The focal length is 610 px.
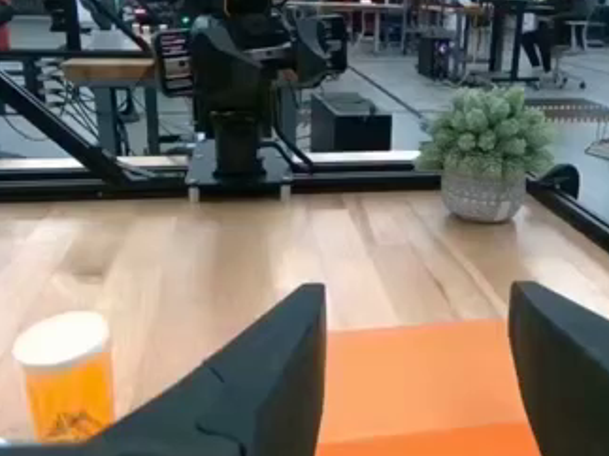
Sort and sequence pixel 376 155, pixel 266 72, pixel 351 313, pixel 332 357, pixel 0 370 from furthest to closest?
pixel 376 155
pixel 266 72
pixel 351 313
pixel 0 370
pixel 332 357

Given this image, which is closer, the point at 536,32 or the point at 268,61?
the point at 268,61

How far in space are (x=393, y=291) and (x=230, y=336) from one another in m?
0.148

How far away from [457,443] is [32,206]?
52.4 centimetres

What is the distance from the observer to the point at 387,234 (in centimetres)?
63.9

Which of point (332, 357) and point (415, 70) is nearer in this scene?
point (332, 357)

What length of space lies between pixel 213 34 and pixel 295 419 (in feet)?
1.671

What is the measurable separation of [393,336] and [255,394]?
0.936 feet

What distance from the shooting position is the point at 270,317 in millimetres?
89

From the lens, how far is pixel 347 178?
29.97 inches

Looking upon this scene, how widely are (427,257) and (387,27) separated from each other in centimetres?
462.8

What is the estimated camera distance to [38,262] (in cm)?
55.7

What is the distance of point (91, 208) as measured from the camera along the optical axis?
0.682m

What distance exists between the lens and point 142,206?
0.694m

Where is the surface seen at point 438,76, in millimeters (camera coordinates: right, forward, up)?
(1084, 4805, 1220)

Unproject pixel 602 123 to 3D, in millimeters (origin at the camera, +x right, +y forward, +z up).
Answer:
(2326, 4525, 815)

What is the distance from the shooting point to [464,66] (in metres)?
4.829

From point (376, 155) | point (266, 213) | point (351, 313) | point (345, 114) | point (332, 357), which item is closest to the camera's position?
point (332, 357)

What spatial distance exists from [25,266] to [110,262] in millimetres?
69

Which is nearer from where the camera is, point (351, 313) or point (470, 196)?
point (351, 313)

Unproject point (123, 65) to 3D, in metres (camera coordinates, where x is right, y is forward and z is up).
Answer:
(-0.553, 1.951, 0.507)

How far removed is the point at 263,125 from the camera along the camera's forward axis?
2.407 feet

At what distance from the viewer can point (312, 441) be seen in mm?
91
